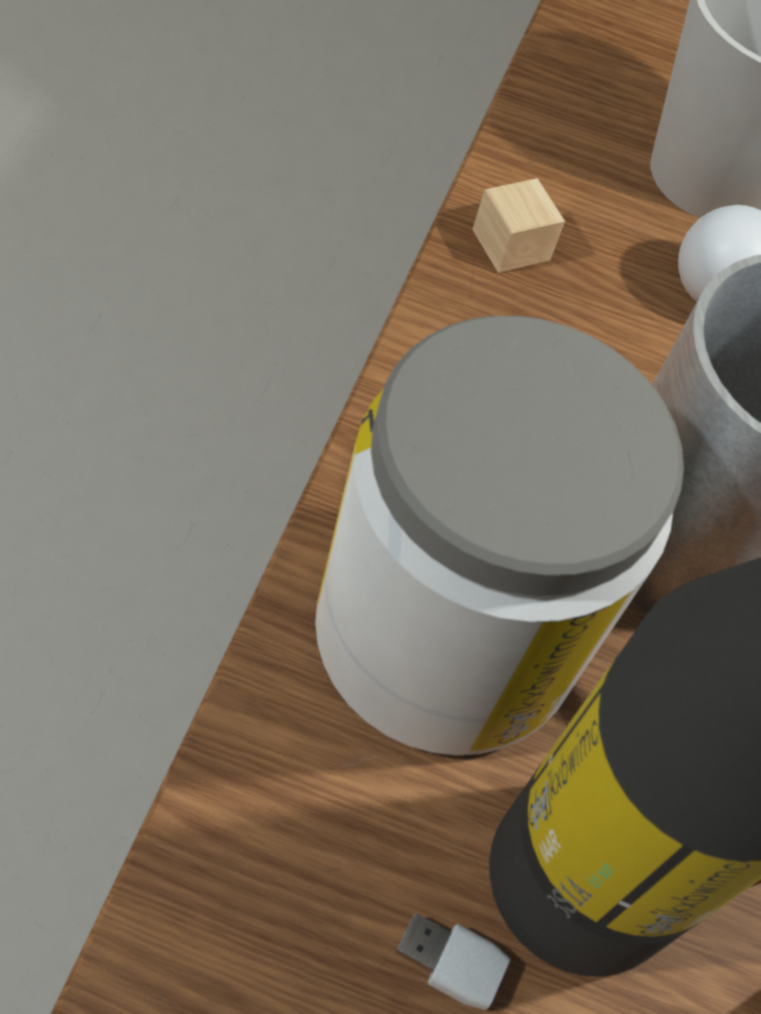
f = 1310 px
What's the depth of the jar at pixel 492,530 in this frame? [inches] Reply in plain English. The estimated depth of the jar at pixel 492,530 from the camera is 12.6 in.
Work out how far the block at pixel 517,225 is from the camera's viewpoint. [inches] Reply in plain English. Judging by eye, the block at pixel 517,225 is 20.0 in from the camera.
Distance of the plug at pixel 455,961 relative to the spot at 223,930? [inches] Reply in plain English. Going straight from the spot at 223,930 to the plug at pixel 455,961 covers 2.6 in.
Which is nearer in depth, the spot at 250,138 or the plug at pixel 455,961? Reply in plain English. Between the plug at pixel 455,961 and the spot at 250,138, the nearer to the camera turns out to be the plug at pixel 455,961.
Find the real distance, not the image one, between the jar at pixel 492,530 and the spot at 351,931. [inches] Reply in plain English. distance from the jar at pixel 492,530 to the spot at 351,931 is roughly 5.4 in
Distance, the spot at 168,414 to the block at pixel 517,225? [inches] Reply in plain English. The vector from the spot at 168,414 to the block at pixel 517,225 has a length of 29.9 in.
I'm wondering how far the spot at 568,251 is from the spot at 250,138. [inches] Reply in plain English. The spot at 568,251 lies at a distance from the spot at 250,138 of about 38.0 in.
